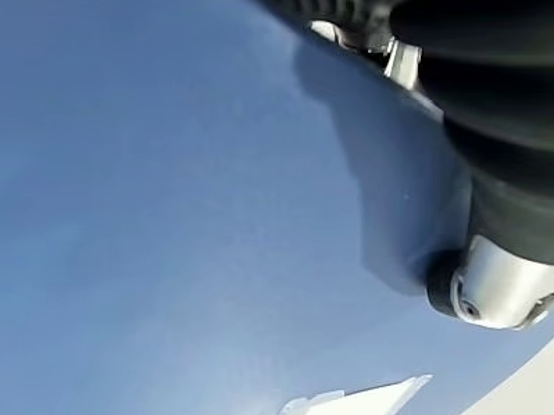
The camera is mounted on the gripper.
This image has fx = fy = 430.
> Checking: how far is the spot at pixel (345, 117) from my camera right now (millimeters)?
about 89 mm
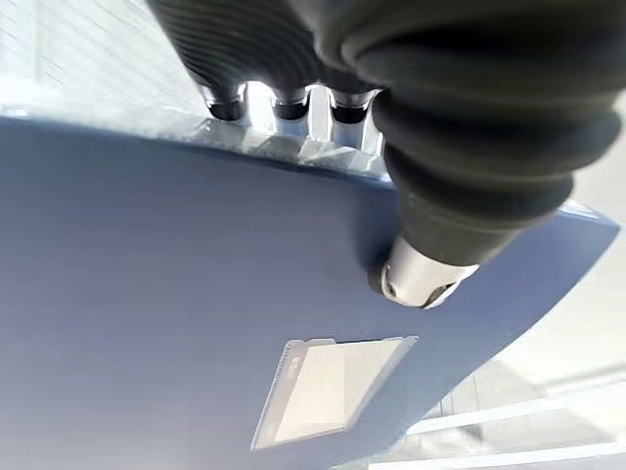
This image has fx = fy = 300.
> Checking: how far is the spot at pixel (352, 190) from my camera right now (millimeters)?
about 99 mm
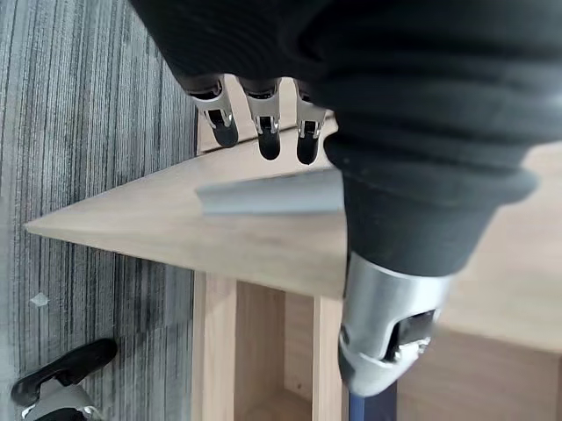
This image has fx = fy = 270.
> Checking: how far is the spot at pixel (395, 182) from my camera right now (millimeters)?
about 60 mm
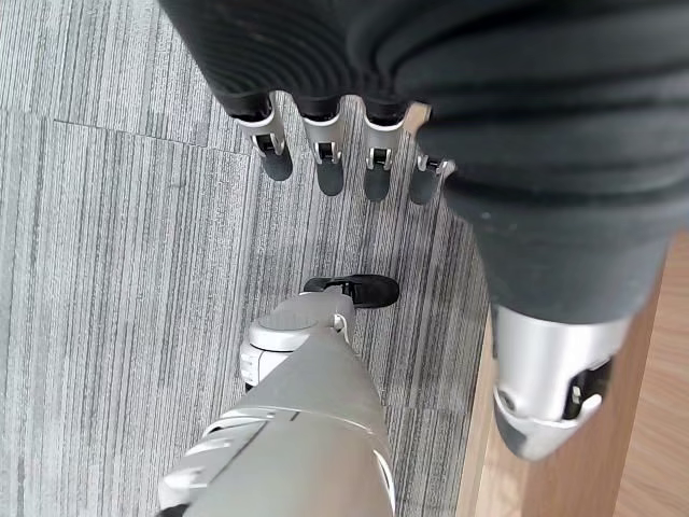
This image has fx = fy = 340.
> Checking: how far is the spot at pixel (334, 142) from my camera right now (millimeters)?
about 173 mm
